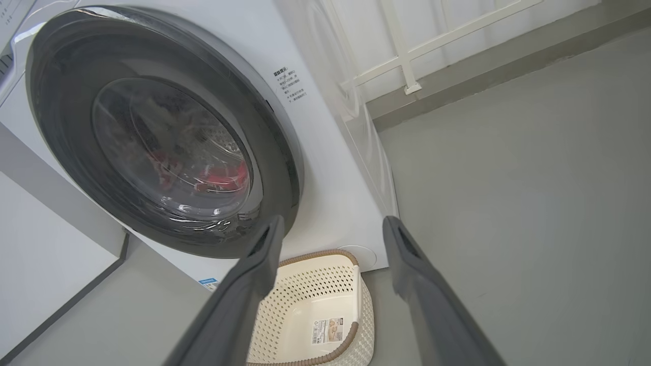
> What distance is there between pixel (363, 155) and pixel (429, 172) in inches? Spell it out.
seventeen inches
> quick check: pixel (363, 155) or pixel (429, 172) closer to cam?
pixel (363, 155)
> Which of these is closer to the viewer: pixel (409, 19) or pixel (459, 158)?
pixel (459, 158)
> Depth of pixel (452, 102) minus depth of pixel (343, 319) in inches? Spell it out.
twenty inches
